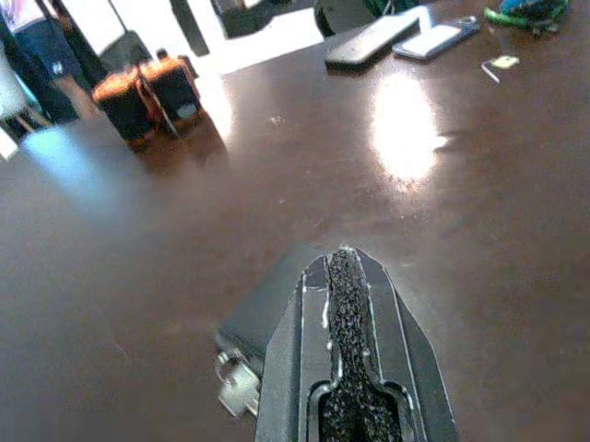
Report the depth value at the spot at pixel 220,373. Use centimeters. 24.1 cm
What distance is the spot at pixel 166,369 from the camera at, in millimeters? 259 mm
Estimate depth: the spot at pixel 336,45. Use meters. 0.648 m
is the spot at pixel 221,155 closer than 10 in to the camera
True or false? false
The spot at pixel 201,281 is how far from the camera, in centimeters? 31.6 cm
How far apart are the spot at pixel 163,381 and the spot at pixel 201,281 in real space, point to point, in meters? 0.087 m
